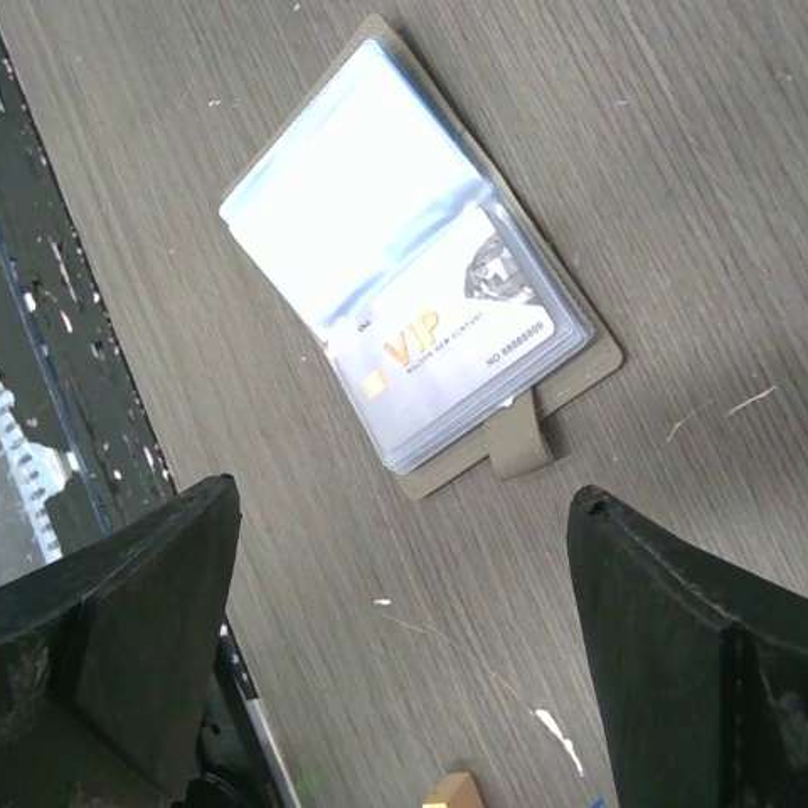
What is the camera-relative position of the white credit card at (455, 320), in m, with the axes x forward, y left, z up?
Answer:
(0.266, -0.015, 0.034)
